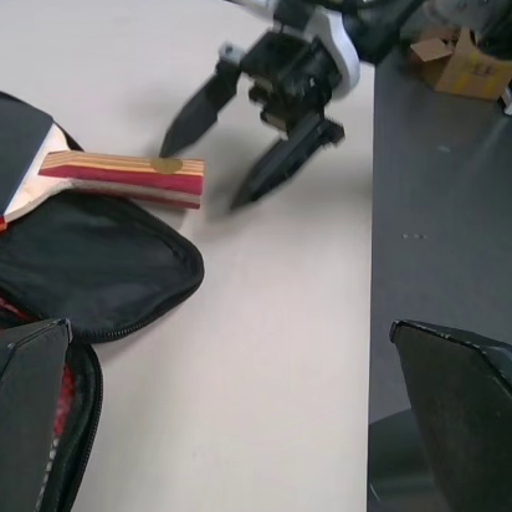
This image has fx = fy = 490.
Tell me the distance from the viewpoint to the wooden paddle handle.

297 millimeters.

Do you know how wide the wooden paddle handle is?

24 millimeters.

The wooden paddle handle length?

98 millimeters.

